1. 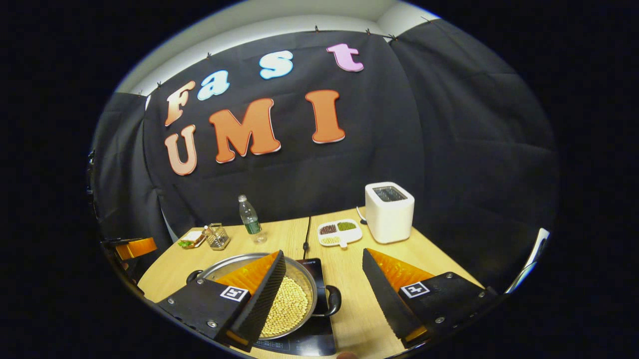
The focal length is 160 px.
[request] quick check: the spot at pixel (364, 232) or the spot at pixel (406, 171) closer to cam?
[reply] the spot at pixel (364, 232)
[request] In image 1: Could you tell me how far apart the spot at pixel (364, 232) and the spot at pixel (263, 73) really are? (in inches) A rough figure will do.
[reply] approximately 40 inches
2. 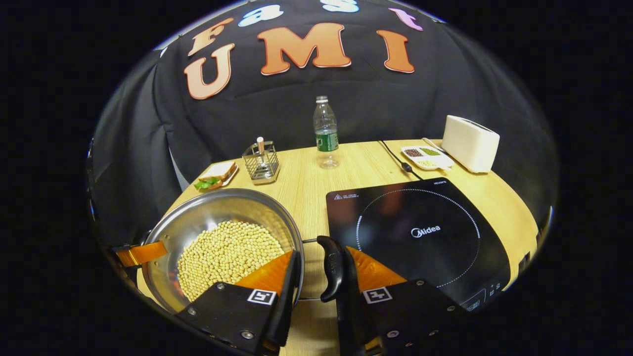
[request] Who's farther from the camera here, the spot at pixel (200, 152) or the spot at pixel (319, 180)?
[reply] the spot at pixel (200, 152)
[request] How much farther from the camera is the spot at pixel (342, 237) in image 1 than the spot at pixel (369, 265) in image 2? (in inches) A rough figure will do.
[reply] 17 inches
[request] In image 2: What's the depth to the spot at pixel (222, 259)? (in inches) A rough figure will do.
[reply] approximately 7 inches
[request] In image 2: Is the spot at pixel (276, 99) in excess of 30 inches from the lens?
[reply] no
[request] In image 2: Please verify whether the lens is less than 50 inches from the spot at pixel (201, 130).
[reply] yes
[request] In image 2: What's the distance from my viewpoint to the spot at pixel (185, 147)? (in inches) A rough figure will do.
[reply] approximately 25 inches
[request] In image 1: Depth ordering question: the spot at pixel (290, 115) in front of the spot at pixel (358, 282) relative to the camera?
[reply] no
